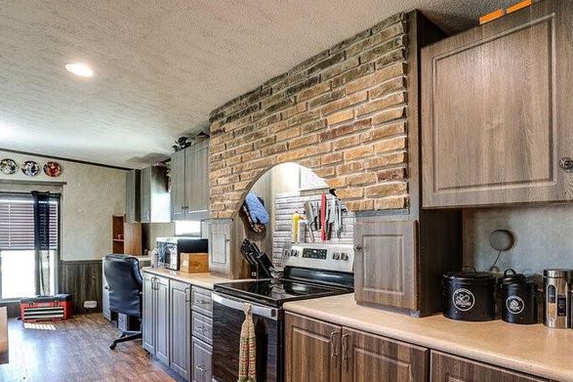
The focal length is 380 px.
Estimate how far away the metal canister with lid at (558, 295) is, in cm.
156.5
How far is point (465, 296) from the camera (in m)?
1.697
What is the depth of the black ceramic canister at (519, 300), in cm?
164.3
